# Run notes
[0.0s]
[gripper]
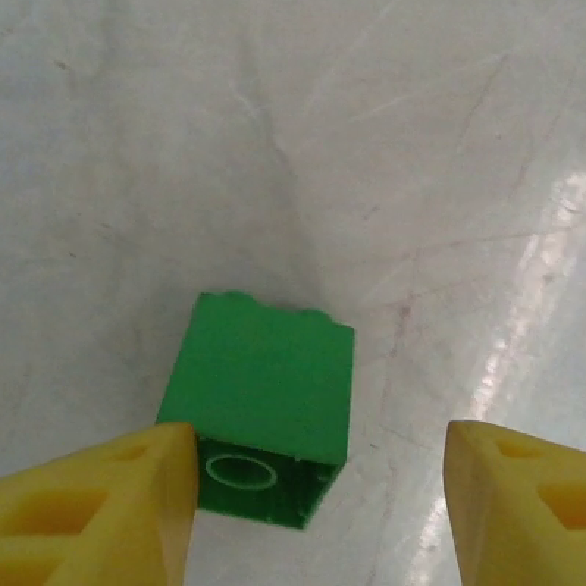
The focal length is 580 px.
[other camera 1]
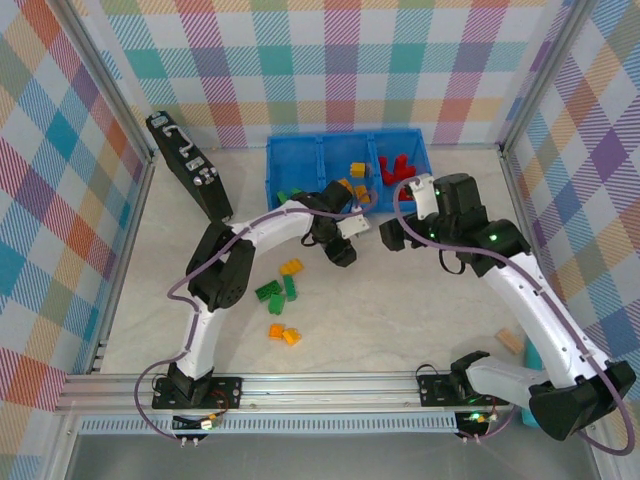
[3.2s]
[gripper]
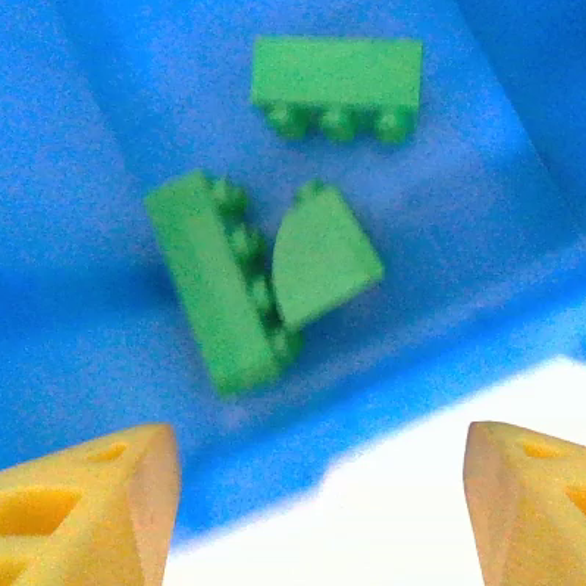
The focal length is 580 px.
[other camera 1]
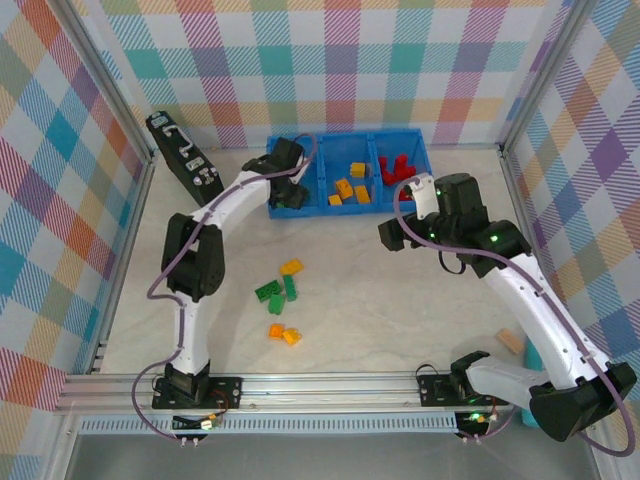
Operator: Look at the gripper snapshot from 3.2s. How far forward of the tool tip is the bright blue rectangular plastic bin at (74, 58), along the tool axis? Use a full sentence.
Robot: Moving straight along its axis, the tool tip reaches the level of the bright blue rectangular plastic bin at (74, 58) after 0.144 m.
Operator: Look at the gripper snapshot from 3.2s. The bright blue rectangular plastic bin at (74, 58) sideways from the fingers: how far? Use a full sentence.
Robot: With respect to the gripper tips, the lateral displacement of the bright blue rectangular plastic bin at (74, 58) is 0.086 m to the left.
